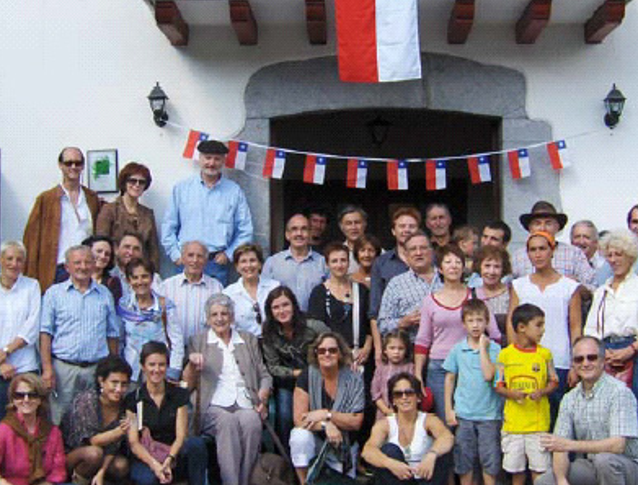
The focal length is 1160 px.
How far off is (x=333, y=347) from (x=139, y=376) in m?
1.15

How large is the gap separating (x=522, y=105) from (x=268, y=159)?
5.86 feet

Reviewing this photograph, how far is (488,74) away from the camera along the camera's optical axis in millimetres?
7990

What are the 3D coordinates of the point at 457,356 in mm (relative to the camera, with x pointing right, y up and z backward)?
(728, -599, -6144)

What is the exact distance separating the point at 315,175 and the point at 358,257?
1044 millimetres

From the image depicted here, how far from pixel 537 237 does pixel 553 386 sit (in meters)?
0.83

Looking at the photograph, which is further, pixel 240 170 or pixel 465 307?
pixel 240 170

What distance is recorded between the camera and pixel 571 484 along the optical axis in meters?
5.87

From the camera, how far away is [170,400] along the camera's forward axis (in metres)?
6.14

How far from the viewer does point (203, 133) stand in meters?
7.88

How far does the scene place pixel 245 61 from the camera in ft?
26.1

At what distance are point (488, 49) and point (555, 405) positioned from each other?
2780mm

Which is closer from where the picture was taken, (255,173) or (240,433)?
(240,433)

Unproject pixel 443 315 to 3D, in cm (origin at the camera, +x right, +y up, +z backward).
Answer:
(67, -39, -628)

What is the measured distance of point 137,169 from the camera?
7.35m

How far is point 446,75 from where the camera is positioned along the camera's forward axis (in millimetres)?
7984

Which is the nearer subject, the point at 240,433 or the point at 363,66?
the point at 240,433

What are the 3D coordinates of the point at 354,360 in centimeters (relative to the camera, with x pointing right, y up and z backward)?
(20, -65, -649)

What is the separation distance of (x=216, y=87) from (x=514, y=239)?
7.47 feet

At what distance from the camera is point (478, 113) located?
7977mm

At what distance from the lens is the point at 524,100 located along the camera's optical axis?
26.2 feet
